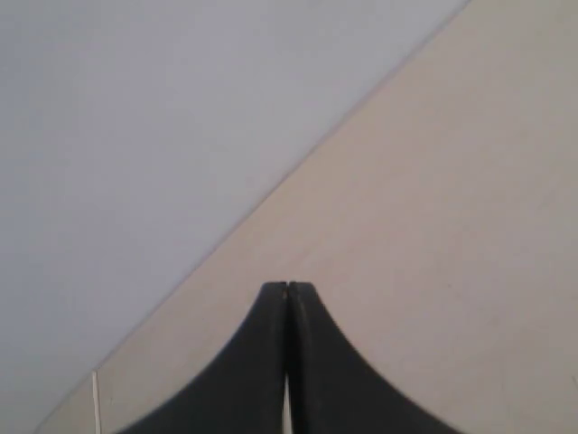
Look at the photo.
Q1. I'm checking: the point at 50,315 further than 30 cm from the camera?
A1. Yep.

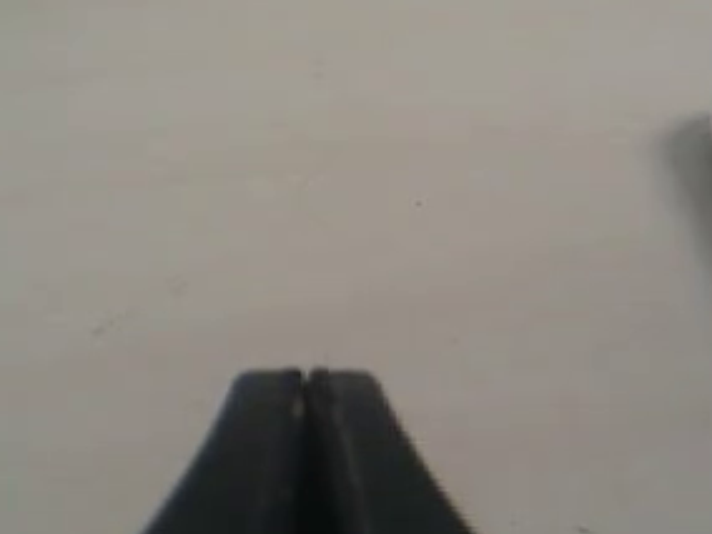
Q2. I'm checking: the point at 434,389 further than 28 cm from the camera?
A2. Yep.

